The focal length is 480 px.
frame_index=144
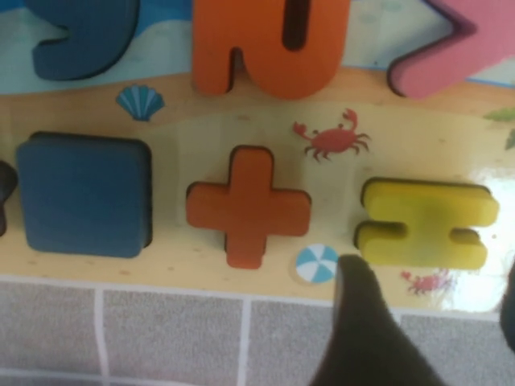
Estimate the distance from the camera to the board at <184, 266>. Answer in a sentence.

The camera is separated from the board at <184, 266> by 0.151 m.

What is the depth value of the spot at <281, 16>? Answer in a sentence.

The picture puts the spot at <281, 16> at a depth of 0.116 m.

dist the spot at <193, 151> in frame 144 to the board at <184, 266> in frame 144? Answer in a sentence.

Measured point to point, the spot at <193, 151> in frame 144 and the board at <184, 266> in frame 144 are 0.038 m apart.

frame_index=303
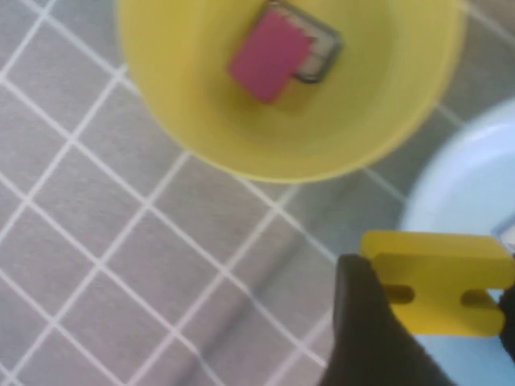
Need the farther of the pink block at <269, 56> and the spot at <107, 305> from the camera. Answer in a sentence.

Depth comparison of the pink block at <269, 56> and the spot at <107, 305>: the farther is the spot at <107, 305>.

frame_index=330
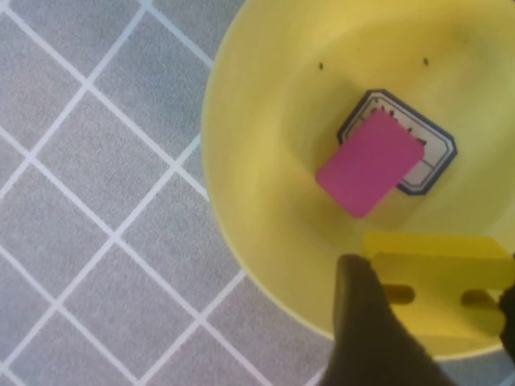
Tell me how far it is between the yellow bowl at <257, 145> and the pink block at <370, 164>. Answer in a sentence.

The vector from the yellow bowl at <257, 145> to the pink block at <370, 164> has a length of 0.039 m.

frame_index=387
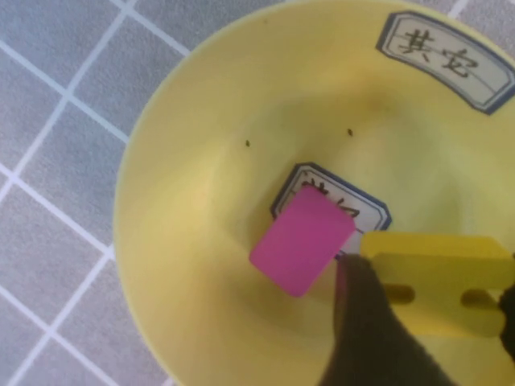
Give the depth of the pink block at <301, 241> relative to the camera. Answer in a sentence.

From the lens, the pink block at <301, 241> is about 0.160 m away.

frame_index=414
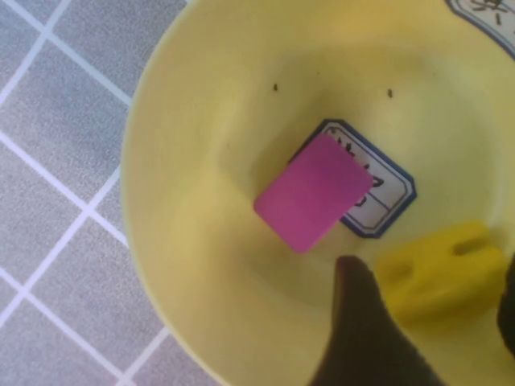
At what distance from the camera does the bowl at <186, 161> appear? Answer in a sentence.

The bowl at <186, 161> appears at a camera distance of 0.150 m.

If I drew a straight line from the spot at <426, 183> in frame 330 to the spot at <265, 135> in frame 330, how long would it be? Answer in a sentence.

The real-world distance between the spot at <426, 183> in frame 330 and the spot at <265, 135> in frame 330 is approximately 0.059 m.

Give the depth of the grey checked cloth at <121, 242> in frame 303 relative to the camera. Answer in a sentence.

Along the camera's viewing axis, the grey checked cloth at <121, 242> in frame 303 is 0.233 m out.

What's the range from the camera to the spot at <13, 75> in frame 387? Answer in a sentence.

The camera is separated from the spot at <13, 75> in frame 387 by 0.187 m.

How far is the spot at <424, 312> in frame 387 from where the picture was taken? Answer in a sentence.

The z-distance from the camera to the spot at <424, 312> in frame 387 is 0.116 m.

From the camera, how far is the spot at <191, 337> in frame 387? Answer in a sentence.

The spot at <191, 337> in frame 387 sits 0.145 m from the camera.

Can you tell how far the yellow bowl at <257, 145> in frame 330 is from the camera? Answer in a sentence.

The yellow bowl at <257, 145> in frame 330 is at a depth of 0.171 m.

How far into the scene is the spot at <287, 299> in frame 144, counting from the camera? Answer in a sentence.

The distance between the lens and the spot at <287, 299> in frame 144 is 0.158 m.

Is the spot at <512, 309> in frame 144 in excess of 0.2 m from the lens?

Nope

